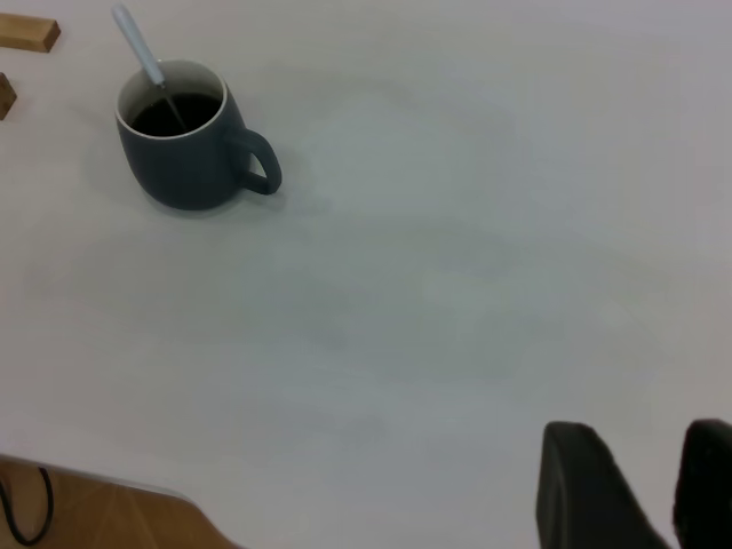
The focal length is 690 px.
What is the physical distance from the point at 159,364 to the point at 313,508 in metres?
0.152

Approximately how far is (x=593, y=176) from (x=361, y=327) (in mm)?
245

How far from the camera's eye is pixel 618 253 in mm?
558

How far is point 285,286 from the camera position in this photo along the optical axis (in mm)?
537

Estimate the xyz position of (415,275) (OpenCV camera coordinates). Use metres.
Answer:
(0.044, -0.004, 0.544)

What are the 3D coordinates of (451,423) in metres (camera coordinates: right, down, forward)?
(0.063, 0.100, 0.484)

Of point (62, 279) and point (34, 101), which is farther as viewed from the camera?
point (34, 101)

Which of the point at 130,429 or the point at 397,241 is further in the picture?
the point at 397,241

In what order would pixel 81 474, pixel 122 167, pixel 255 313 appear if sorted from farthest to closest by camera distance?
pixel 122 167 > pixel 255 313 > pixel 81 474

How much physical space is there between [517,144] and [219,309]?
0.296 m

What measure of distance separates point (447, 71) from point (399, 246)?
20.3 cm

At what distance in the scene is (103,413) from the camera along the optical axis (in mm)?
484

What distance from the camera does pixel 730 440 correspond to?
11.4cm

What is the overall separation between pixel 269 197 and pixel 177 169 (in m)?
0.084

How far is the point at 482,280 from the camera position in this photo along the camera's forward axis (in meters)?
0.543

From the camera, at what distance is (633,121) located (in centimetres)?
62.9

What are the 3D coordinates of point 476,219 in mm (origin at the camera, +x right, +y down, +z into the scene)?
(96, -51, 572)

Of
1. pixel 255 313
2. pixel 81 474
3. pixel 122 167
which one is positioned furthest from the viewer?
pixel 122 167

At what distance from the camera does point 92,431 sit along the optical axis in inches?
18.78

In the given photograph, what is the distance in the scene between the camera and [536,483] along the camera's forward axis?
46.5 centimetres

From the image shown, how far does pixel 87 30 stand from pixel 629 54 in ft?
1.705

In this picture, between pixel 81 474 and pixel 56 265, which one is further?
pixel 56 265

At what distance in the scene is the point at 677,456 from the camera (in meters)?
0.476
